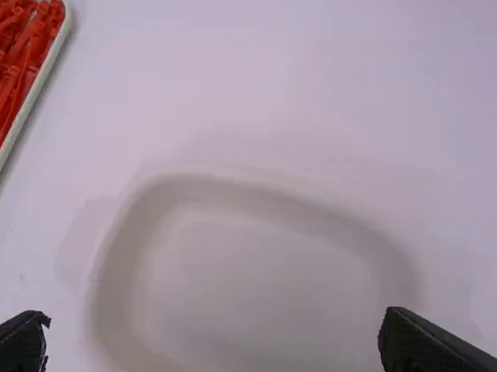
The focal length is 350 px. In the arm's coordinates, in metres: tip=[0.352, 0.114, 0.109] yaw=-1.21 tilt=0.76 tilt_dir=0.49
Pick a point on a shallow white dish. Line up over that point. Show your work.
Shallow white dish: pixel (255, 277)
Spot straight below the gripper: (243, 317)
Error right in the image ≈ 0.009 m
Error up in the image ≈ 0.026 m
Image right, in the arm's axes = (cos(yaw), sin(yaw)) = (cos(-1.21), sin(-1.21)) = (0.353, -0.936)
Image up, in the arm's axes = (-sin(yaw), cos(yaw)) = (0.936, 0.353)
Move = error right · image right + error up · image up = 0.009 · (0.353, -0.936) + 0.026 · (0.936, 0.353) = (0.028, 0.001) m
Target = tip + move = (0.352, 0.114) + (0.028, 0.001) = (0.380, 0.115) m
Length of the move = √(0.028² + 0.001²) = 0.028 m
Lined up already (within 0.02 m)? 0.028 ≥ 0.02, so no
